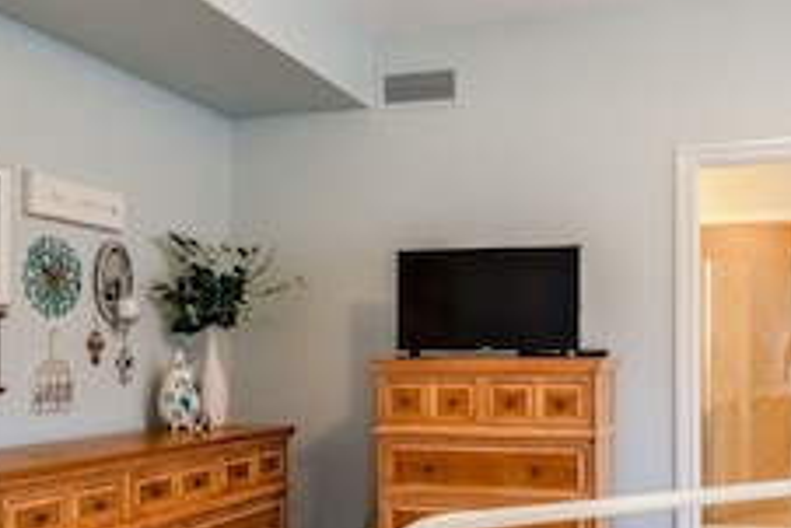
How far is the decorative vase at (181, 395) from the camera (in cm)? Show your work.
Edge pixels: (177, 348), (177, 432)
Physical size ≈ 33.6 cm
Size in pixels = 432 - 348 = 84 px
Focal length ≈ 950 px
Distance = focal length * physical size / size in pixels = 950 * 33.6 / 84 = 380.0 cm
